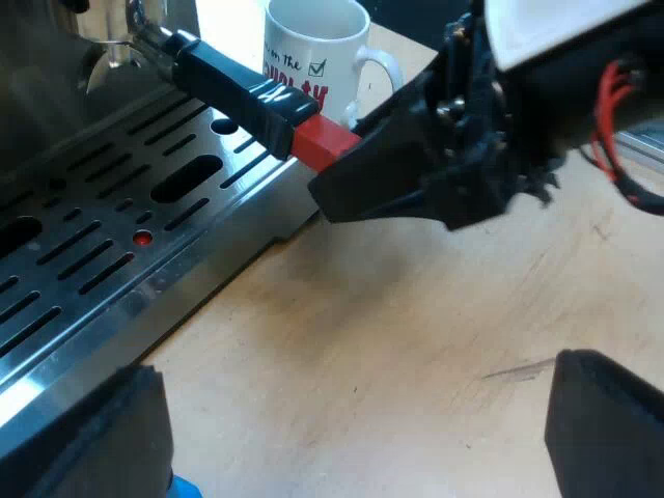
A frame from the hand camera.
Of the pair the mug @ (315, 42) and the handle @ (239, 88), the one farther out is the mug.
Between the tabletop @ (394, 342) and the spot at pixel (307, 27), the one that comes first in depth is the tabletop @ (394, 342).
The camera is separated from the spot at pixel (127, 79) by 42.2 cm.
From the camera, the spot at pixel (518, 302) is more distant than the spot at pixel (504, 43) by 23.5 cm.
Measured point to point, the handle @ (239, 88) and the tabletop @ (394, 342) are 19.3 cm apart.
